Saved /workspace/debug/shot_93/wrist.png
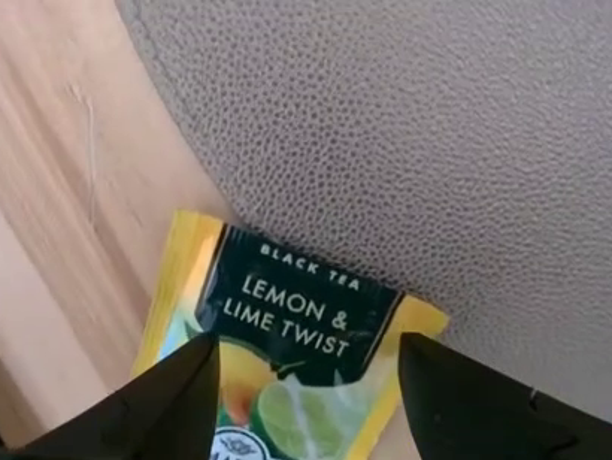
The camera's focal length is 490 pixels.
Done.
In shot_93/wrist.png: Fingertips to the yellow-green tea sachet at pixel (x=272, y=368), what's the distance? My estimate: 1.0 centimeters.
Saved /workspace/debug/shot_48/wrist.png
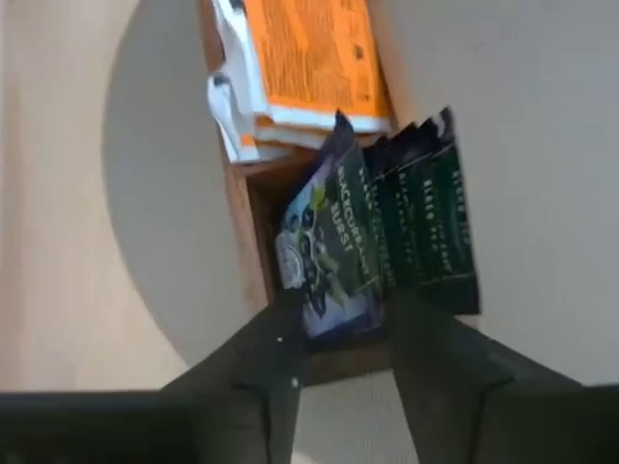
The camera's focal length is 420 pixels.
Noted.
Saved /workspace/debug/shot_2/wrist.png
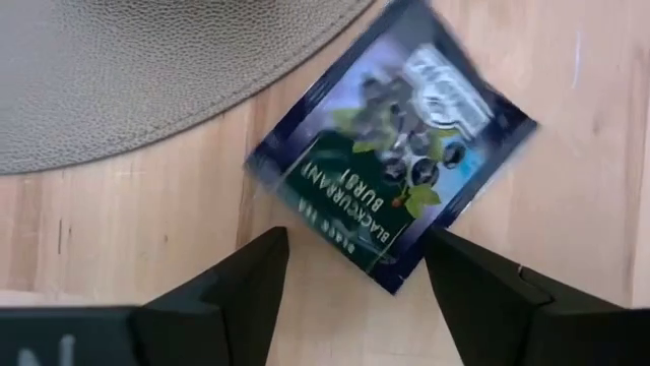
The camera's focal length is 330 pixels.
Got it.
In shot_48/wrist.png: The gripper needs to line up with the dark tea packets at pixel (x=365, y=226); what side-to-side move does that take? 0.6 centimeters right or so.
